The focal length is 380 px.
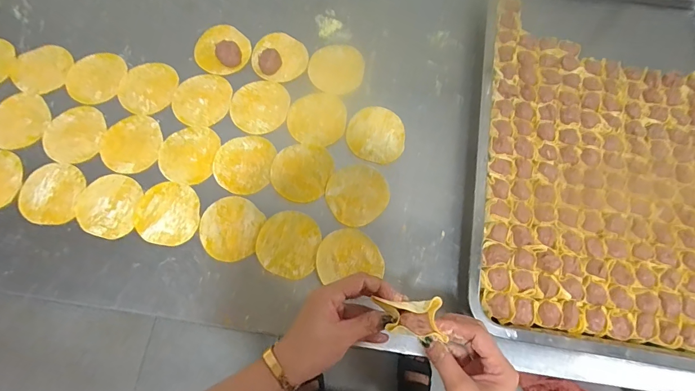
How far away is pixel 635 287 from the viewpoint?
17.40 inches

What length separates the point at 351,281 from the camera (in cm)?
35.6

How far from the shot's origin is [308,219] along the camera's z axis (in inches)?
19.12

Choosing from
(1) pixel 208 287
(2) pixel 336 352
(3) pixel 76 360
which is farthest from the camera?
(3) pixel 76 360

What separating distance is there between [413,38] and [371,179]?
0.240m

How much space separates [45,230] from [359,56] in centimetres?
48.1

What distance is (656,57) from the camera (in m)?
0.670

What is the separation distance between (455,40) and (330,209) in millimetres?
324

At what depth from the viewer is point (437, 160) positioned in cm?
51.8

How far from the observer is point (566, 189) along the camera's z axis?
47.9cm

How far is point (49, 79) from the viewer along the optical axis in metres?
0.533

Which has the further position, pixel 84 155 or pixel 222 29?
pixel 222 29

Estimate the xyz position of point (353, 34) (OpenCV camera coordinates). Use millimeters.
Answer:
(9, -246, 579)

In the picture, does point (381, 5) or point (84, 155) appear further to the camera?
point (381, 5)

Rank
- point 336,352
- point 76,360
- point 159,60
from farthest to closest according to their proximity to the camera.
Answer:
point 76,360 → point 159,60 → point 336,352

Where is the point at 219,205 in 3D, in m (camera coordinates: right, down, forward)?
(-0.166, 0.014, 0.491)

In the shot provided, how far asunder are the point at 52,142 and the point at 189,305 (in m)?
0.295

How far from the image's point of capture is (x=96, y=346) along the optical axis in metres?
1.164

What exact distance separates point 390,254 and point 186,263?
0.255 metres

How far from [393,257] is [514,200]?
0.547ft

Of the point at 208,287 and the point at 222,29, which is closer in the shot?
the point at 208,287

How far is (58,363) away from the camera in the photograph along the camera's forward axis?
115.6cm

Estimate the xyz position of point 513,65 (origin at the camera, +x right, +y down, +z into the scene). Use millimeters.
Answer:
(233, -182, 529)
